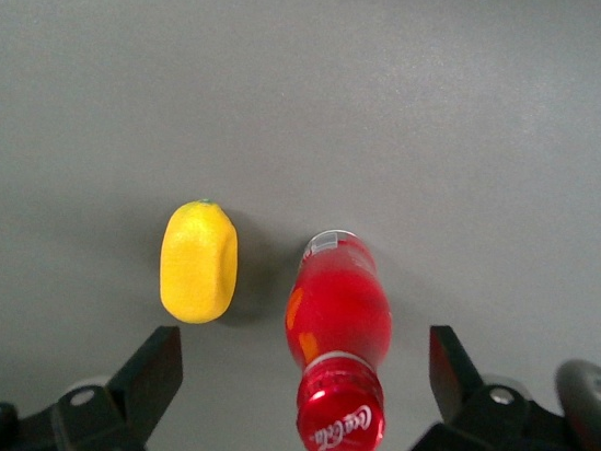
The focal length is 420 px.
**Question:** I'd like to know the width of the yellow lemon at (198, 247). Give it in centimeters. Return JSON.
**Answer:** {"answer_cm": 4.8}

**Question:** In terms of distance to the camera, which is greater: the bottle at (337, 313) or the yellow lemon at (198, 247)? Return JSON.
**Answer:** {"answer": "yellow lemon"}

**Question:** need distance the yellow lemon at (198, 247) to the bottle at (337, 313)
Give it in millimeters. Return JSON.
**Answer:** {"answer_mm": 120}

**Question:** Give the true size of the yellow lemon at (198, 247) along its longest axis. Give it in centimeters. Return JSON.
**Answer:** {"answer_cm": 7.6}

